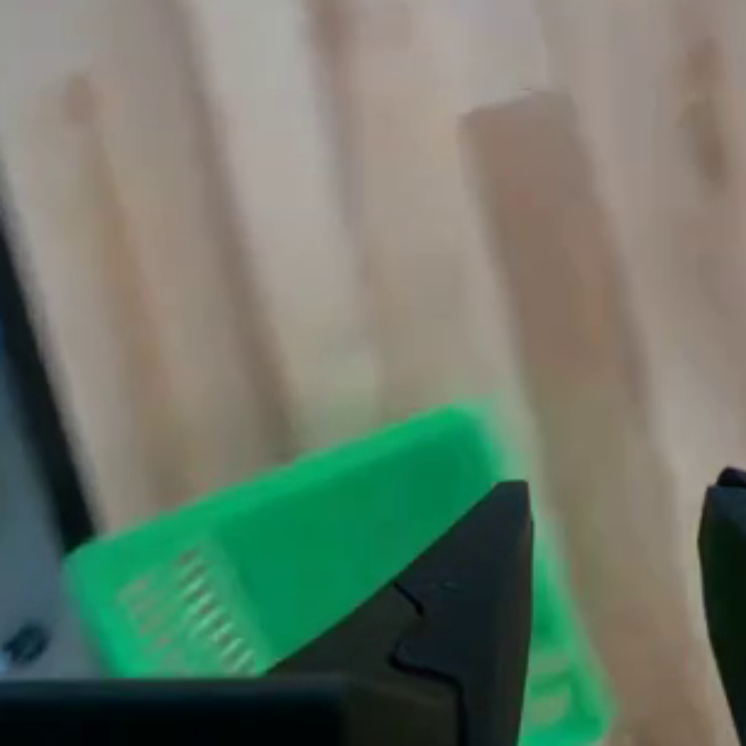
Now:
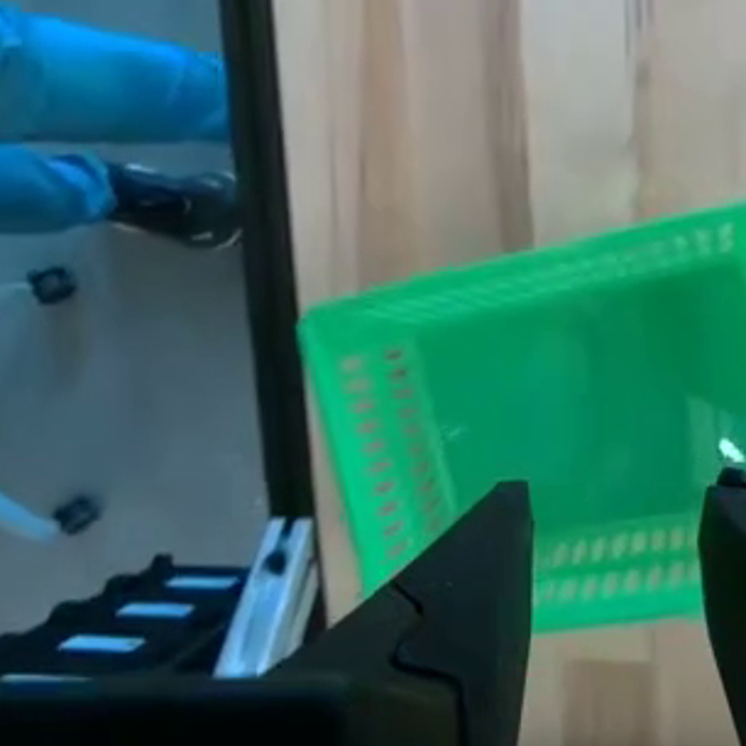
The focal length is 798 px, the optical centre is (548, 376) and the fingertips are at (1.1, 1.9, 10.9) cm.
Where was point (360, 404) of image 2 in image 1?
[147, 622]
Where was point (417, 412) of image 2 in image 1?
[218, 603]
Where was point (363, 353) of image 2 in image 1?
[148, 571]
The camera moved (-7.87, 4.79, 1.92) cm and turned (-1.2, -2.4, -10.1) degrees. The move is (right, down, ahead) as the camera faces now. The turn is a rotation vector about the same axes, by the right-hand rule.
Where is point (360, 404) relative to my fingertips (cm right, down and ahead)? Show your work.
Match in image 1: (147, 622)
Lens distortion: small
With the camera's turn undone = (147, 622) rotated by (1.2, 2.4, 10.1) degrees = (156, 530)
Parallax in x = 156 - 360 = -204 px
Pixels from centre = 156 - 548 = -392 px
Depth = (focal length * move right - pixels from centre * move ahead) / parallax = (798 * (-7.87) - (-392) * 1.92) / (-204) = (-6280.26 - (-752.64)) / (-204) = -5527.62 / (-204) = 27.1 cm
Right of the camera = (x - centre x) * depth / focal length = (360 - 548) * 27.1 / 798 = -6.4 cm
Down from the camera = (y - centre y) * depth / focal length = (404 - 376) * 27.1 / 798 = 1.0 cm
Offset = (right, down, depth) - fingertips = (-6.4, 1.0, 27.1) - (1.1, 1.9, 10.9) = (-7.5, -0.9, 16.2) cm
Would closing now pinch that exact spot? no
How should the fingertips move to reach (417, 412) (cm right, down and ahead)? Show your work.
Match in image 1: (218, 603)
Lens distortion: small
With the camera's turn undone = (218, 603) rotated by (1.2, 2.4, 10.1) degrees = (226, 524)
Parallax in x = 226 - 417 = -191 px
Pixels from centre = 226 - 548 = -322 px
Depth = (focal length * move right - pixels from centre * move ahead) / parallax = (798 * (-7.87) - (-322) * 1.92) / (-191) = (-6280.26 - (-618.24)) / (-191) = -5662.02 / (-191) = 29.6 cm
Right of the camera = (x - centre x) * depth / focal length = (417 - 548) * 29.6 / 798 = -4.9 cm
Down from the camera = (y - centre y) * depth / focal length = (412 - 376) * 29.6 / 798 = 1.3 cm
Offset = (right, down, depth) - fingertips = (-4.9, 1.3, 29.6) - (1.1, 1.9, 10.9) = (-6.0, -0.6, 18.7) cm
Would closing now pinch that exact spot? no
